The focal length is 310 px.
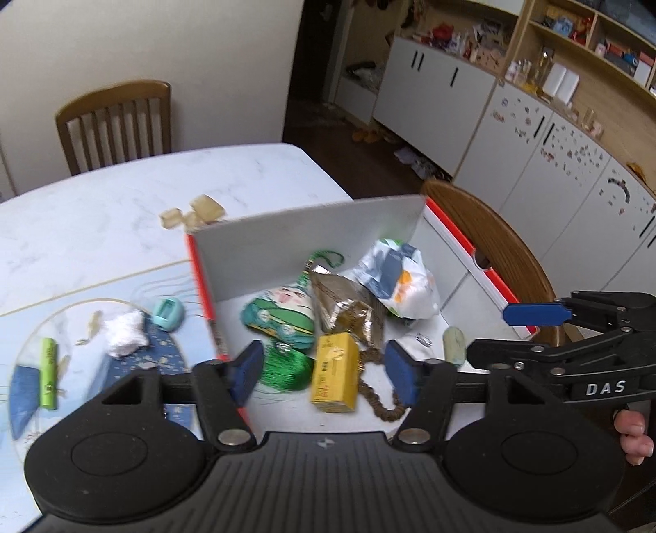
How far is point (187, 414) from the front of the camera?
0.242 meters

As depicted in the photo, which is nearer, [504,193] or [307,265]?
[307,265]

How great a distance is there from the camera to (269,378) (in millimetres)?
276

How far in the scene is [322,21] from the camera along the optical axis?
2162 mm

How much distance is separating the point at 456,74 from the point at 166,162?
1.933 meters

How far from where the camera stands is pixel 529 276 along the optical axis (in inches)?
17.92

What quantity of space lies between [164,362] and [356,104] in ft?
9.274

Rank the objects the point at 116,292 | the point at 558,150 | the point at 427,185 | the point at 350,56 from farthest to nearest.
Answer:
the point at 350,56 → the point at 558,150 → the point at 427,185 → the point at 116,292

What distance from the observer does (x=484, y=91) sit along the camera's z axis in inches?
57.56

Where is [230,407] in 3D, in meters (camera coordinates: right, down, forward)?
(-0.025, 0.035, 0.072)

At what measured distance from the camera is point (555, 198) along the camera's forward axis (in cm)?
130.6

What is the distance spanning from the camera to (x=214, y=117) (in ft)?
3.592

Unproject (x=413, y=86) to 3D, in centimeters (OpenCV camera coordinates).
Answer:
(65.9, -138.8, 191.7)

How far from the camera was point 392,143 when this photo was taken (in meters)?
2.484

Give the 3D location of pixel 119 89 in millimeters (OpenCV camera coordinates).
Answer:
(-708, -631, 735)

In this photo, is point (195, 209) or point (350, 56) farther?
point (350, 56)

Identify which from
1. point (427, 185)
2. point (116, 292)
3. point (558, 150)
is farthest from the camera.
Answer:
point (558, 150)

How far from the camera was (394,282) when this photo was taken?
1.031 ft

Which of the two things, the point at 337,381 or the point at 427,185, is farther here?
the point at 427,185

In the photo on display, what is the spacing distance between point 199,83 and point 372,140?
177.4 cm

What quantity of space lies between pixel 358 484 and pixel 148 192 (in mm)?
511

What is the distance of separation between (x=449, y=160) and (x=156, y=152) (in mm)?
1785

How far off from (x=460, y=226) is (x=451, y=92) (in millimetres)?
1648
